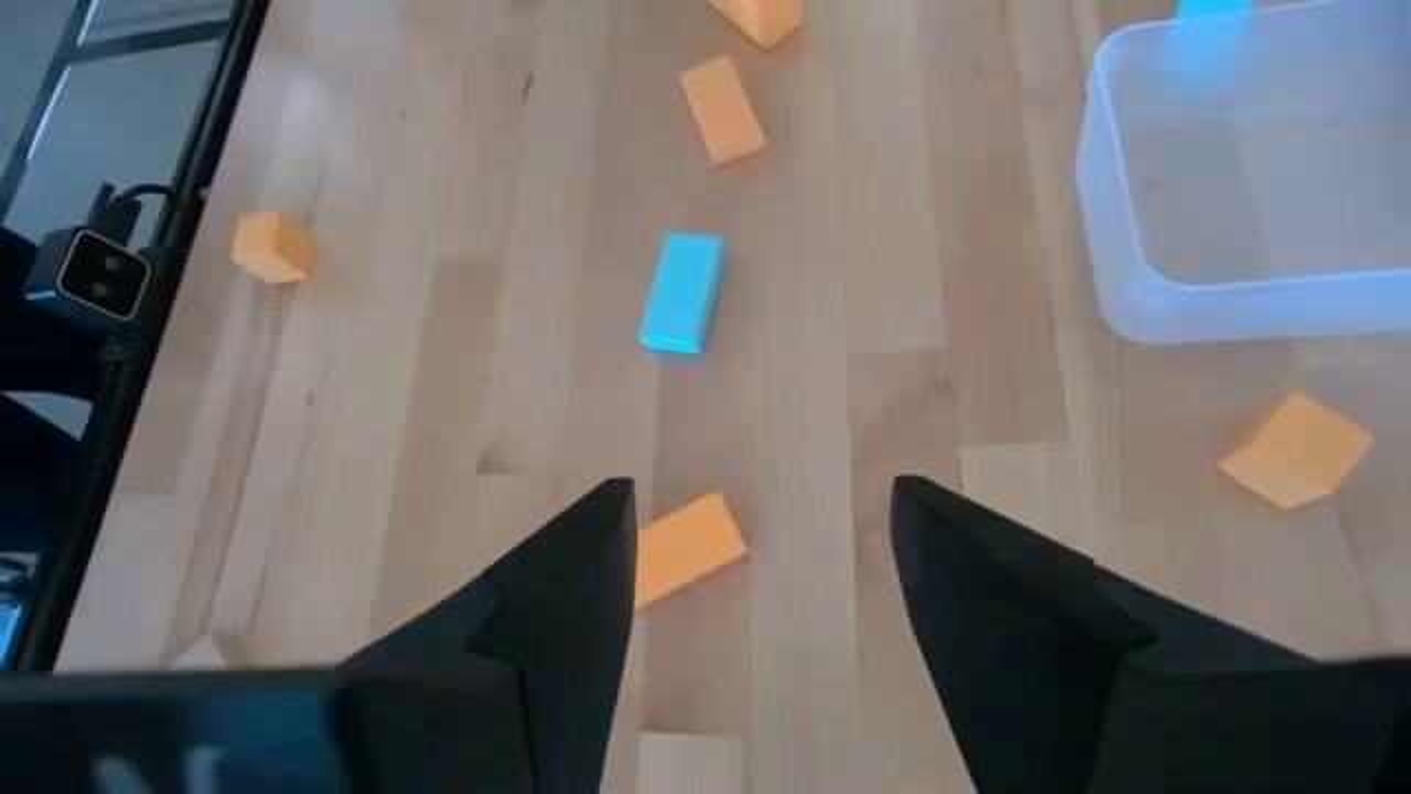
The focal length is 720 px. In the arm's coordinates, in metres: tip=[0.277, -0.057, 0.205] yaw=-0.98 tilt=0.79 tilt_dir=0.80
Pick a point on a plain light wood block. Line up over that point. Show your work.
Plain light wood block: at (688, 764)
Where the gripper would land: (837, 642)
Gap right in the picture ≈ -0.066 m
Gap up in the picture ≈ -0.048 m
Picture right, in the arm's axes = (cos(yaw), sin(yaw)) = (cos(-0.98), sin(-0.98)) = (0.557, -0.830)
Picture up, in the arm's axes = (-sin(yaw), cos(yaw)) = (0.830, 0.557)
Move = gap right × picture right + gap up × picture up = -0.066 × (0.557, -0.830) + (-0.048) × (0.830, 0.557) = (-0.077, 0.028) m
Target = tip + move = (0.277, -0.057) + (-0.077, 0.028) = (0.200, -0.029) m
Distance to move = √((-0.077)² + 0.028²) = 0.082 m
Lined up to begin with (within 0.02 m)? 0.082 ≥ 0.02, so no
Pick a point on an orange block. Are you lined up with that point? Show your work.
Orange block: at (1295, 462)
Where the gripper would land: (837, 642)
Gap right in the picture ≈ 0.177 m
Gap up in the picture ≈ 0.059 m
Picture right, in the arm's axes = (cos(yaw), sin(yaw)) = (cos(-0.98), sin(-0.98)) = (0.557, -0.830)
Picture up, in the arm's axes = (-sin(yaw), cos(yaw)) = (0.830, 0.557)
Move = gap right × picture right + gap up × picture up = 0.177 × (0.557, -0.830) + 0.059 × (0.830, 0.557) = (0.148, -0.114) m
Target = tip + move = (0.277, -0.057) + (0.148, -0.114) = (0.425, -0.171) m
Distance to move = √(0.148² + (-0.114)²) = 0.187 m
Lined up (within 0.02 m)? 0.187 ≥ 0.02, so no
